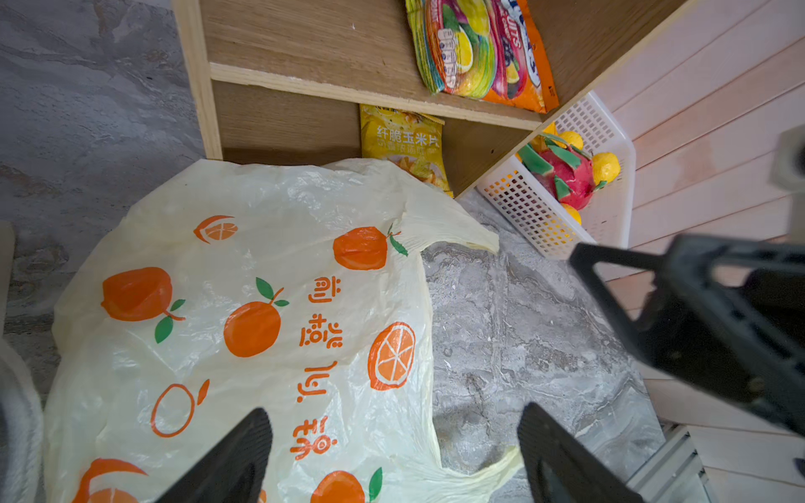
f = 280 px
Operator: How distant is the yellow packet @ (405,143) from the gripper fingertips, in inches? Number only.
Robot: 14
